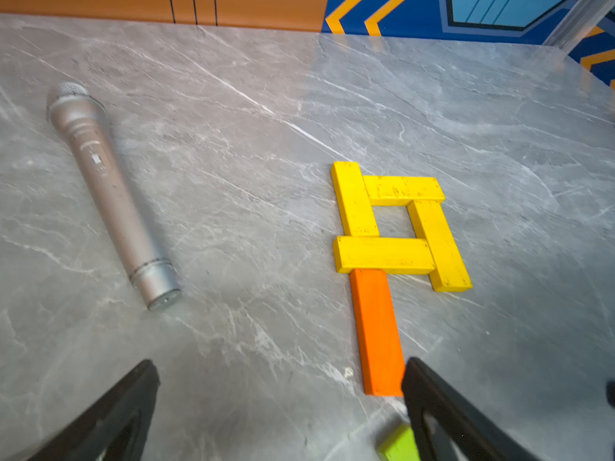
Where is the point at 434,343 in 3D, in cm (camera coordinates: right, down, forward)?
(10.5, 8.9, 23.3)

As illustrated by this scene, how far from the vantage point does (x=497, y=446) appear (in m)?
0.065

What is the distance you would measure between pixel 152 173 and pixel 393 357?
0.273 m

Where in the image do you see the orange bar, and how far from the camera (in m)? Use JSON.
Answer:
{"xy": [375, 332], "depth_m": 0.212}

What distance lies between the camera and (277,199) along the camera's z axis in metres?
0.270

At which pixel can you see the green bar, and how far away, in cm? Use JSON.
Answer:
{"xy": [397, 444], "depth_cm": 18.0}

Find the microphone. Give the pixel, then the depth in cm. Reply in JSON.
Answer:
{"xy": [109, 191], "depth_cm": 19.6}

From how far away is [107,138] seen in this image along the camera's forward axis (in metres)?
0.224

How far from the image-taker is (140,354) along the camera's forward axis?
0.582ft

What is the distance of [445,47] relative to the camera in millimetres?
542

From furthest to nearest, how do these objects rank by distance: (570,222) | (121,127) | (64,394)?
(570,222) → (121,127) → (64,394)

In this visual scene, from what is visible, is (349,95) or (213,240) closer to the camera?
(213,240)

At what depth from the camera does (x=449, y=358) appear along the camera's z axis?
0.229 metres

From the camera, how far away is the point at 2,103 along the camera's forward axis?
0.832 feet

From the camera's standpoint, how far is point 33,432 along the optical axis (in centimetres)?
14.5

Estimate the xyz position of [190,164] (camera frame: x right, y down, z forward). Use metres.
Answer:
(-0.128, -0.067, 0.268)

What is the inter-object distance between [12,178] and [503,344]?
47.1 centimetres

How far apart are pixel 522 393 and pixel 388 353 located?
11.8cm

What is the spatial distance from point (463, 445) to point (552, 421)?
0.227m

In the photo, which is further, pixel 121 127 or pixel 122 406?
pixel 121 127
